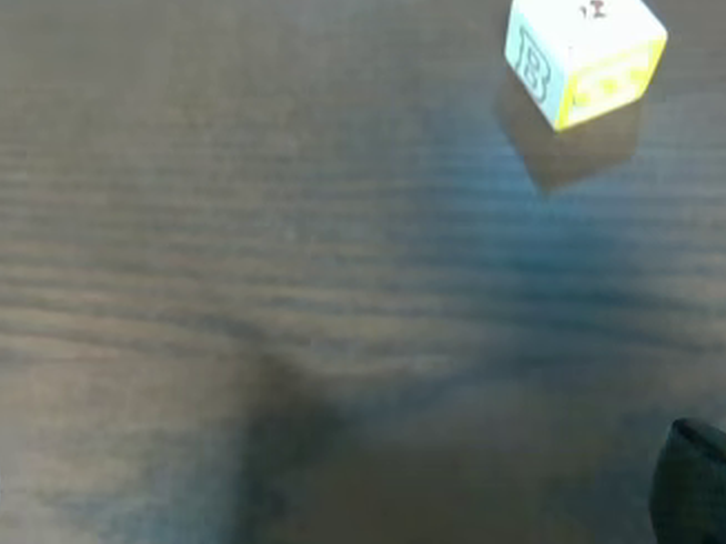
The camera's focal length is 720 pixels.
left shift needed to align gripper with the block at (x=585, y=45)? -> no
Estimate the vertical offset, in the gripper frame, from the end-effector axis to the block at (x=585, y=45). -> 2.5 cm up
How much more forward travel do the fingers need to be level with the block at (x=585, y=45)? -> about 11.8 cm
